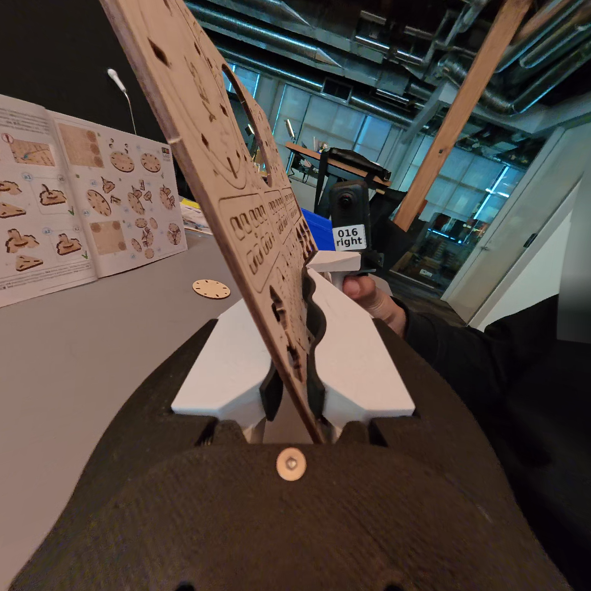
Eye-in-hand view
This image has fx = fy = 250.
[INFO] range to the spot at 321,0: 356.0 cm
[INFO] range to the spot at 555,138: 294.2 cm
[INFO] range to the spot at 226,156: 7.5 cm
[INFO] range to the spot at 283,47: 441.5 cm
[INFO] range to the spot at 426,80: 374.5 cm
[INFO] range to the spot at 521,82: 294.8 cm
